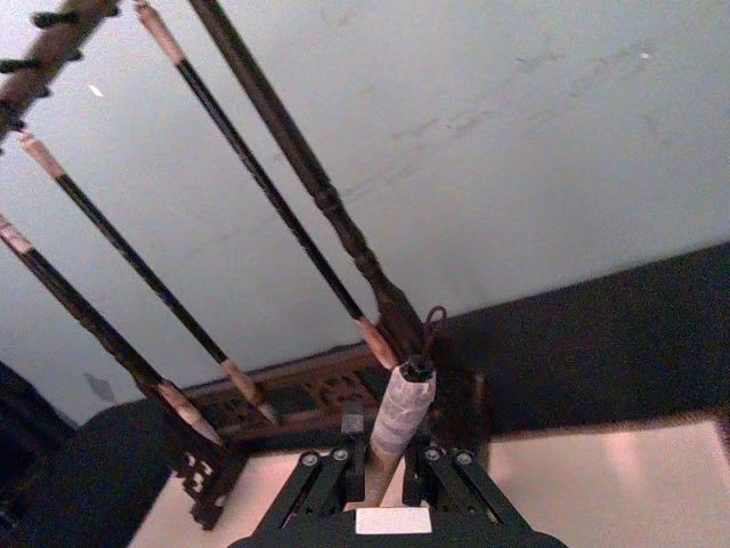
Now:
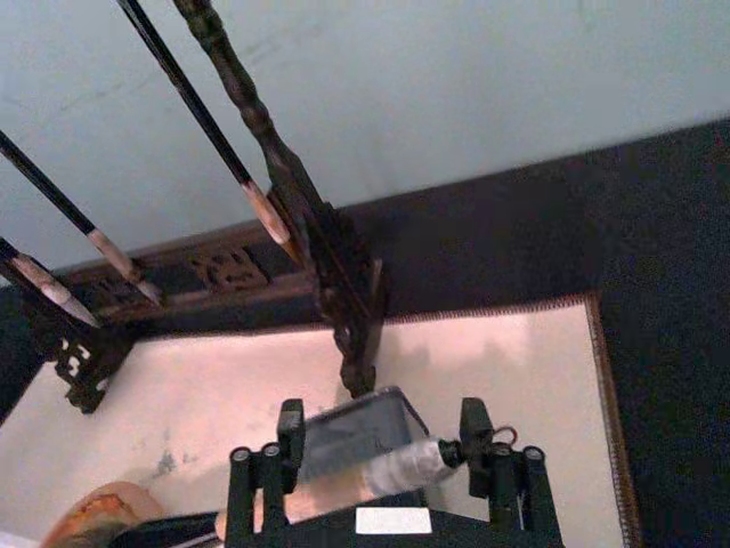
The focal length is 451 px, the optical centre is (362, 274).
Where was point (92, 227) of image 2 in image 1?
[225, 357]
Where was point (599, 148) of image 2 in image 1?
[697, 250]
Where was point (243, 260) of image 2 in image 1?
[353, 383]
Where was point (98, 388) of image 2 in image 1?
[217, 504]
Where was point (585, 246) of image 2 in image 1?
[700, 354]
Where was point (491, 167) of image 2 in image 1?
[583, 275]
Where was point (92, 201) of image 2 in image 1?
[214, 326]
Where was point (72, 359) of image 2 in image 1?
[196, 475]
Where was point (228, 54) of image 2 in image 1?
[343, 217]
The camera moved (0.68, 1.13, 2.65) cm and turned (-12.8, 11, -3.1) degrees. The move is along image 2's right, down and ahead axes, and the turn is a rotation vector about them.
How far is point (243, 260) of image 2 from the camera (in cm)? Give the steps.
Same point in image 1: (353, 383)
Lens distortion: small
Corrected for the turn = (353, 383) rotated by (12.8, -11, 3.1) degrees = (263, 278)
Disparity in x = 263 − 243 = 20 px
Pixels from centre = 263 − 362 = -99 px
Depth = (focal length × move right − pixels from centre × move ahead) ÷ disparity = (451 × 0.68 − (-99) × 2.65) ÷ 20 = (306.68 − (-262.35)) ÷ 20 = 569.03 ÷ 20 = 28.5 cm
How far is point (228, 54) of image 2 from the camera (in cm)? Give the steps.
Same point in image 1: (343, 217)
Lens distortion: small
Corrected for the turn = (343, 217) rotated by (12.8, -11, 3.1) degrees = (257, 103)
Disparity in y = 103 − 54 = 49 px
Pixels from centre = 103 − 274 = -171 px
Depth = (focal length × move down − pixels from centre × move ahead) ÷ disparity = (451 × 1.13 − (-171) × 2.65) ÷ 49 = (509.63 − (-453.15)) ÷ 49 = 962.78 ÷ 49 = 19.6 cm
